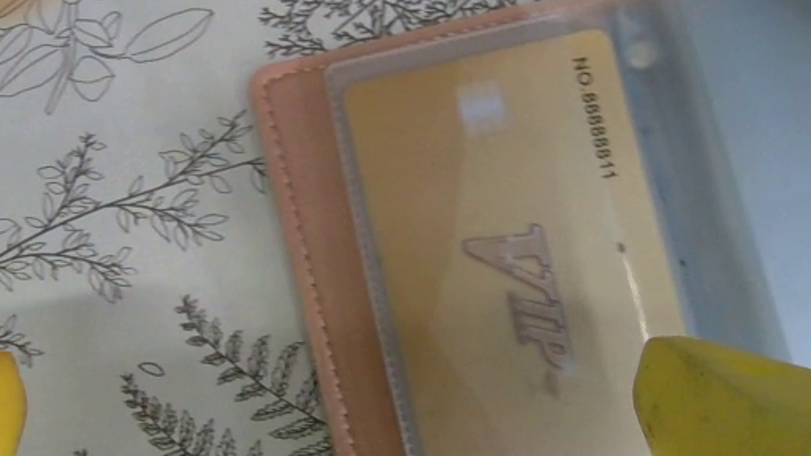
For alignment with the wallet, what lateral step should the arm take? 39 millimeters to the right to line up with the wallet.
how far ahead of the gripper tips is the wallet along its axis That'd be 36 millimeters.
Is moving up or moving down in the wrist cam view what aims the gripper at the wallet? Looks like up.
